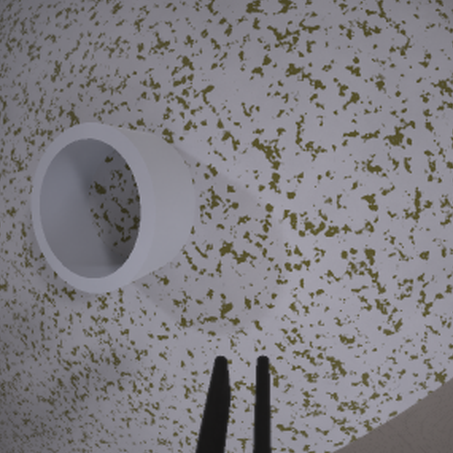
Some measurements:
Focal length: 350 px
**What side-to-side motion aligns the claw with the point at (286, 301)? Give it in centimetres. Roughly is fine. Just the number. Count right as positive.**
2

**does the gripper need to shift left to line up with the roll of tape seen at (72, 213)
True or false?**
true

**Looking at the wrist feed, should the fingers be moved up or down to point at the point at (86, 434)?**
down

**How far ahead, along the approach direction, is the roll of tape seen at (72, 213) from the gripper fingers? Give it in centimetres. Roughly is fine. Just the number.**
10

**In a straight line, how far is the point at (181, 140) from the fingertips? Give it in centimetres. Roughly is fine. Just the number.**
14

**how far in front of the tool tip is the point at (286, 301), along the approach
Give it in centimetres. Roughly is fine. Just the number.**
9

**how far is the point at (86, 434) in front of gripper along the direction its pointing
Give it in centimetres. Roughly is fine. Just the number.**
11

